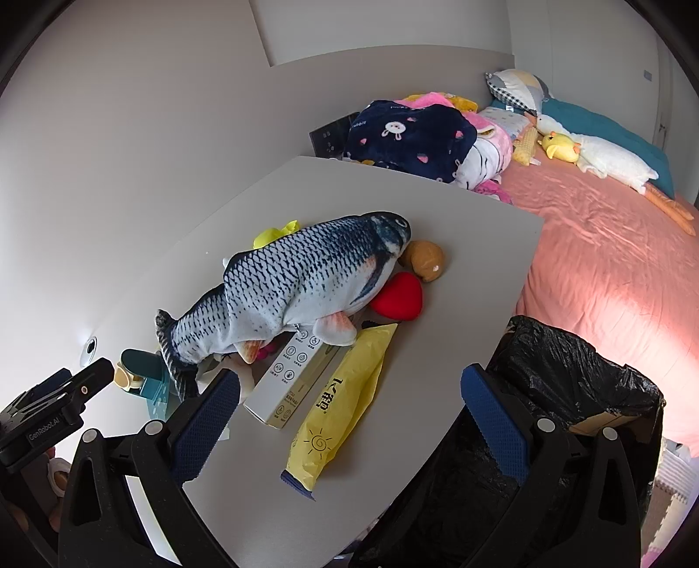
Work out how far the point at (x=463, y=261) is from the camera's viewpoint. Give it in centimeters. Roughly is fine.
26
How far is the point at (x=448, y=487) from me, looking through this camera in centimeters? Roughly is fine.
23
What's the distance to the point at (x=513, y=131) from the camera position in centimeters? Roughly is fine.
88
What depth would a depth sensor at the camera report for the point at (x=285, y=371) in centimeters? Roughly is fine.
19
If I'm looking through this camera, how far away is the point at (x=345, y=512) in centimeters? Roughly is fine.
14
